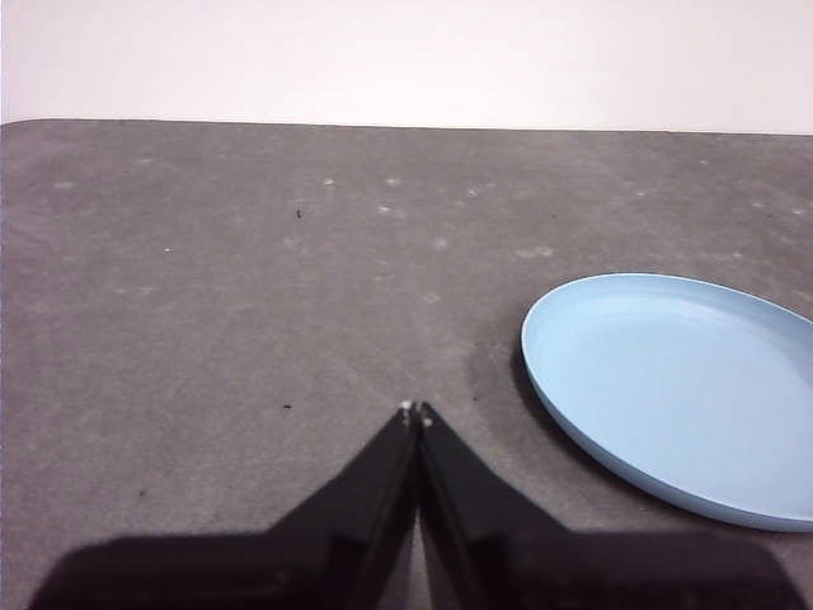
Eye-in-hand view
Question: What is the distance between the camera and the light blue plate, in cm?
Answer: about 33 centimetres

